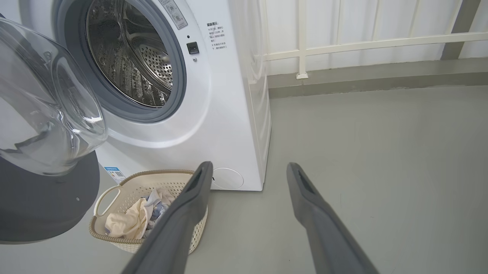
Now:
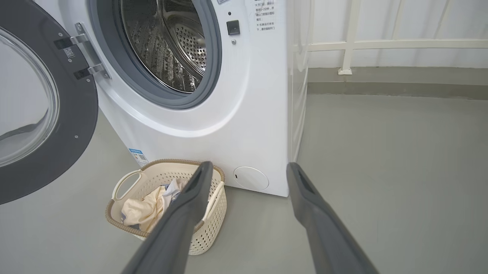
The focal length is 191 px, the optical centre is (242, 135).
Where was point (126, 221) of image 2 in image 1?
[111, 234]
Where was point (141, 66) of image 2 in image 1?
[111, 86]
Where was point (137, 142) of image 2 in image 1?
[113, 159]
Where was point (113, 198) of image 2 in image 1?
[94, 214]
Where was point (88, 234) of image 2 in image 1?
[71, 258]
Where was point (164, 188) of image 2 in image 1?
[145, 199]
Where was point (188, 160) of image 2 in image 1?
[166, 170]
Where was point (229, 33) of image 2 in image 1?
[190, 52]
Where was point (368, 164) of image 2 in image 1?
[328, 152]
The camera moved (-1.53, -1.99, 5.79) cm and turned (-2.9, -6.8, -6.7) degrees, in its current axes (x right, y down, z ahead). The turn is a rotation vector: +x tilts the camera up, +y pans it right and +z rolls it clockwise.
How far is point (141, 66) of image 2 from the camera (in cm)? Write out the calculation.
In image 1: (111, 86)
Lens distortion: small
With the camera's turn undone = (111, 86) rotated by (2.9, 6.8, 6.7) degrees = (147, 66)
Shift in x = 147 - 141 = 6 px, too small to triangulate
Depth by eye ≈ 49.9 cm
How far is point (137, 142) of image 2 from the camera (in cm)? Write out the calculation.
In image 1: (113, 159)
Lens distortion: small
With the camera's turn undone = (113, 159) rotated by (2.9, 6.8, 6.7) degrees = (143, 135)
Shift in y = 135 - 142 = -7 px, too small to triangulate
Depth by eye ≈ 62.2 cm
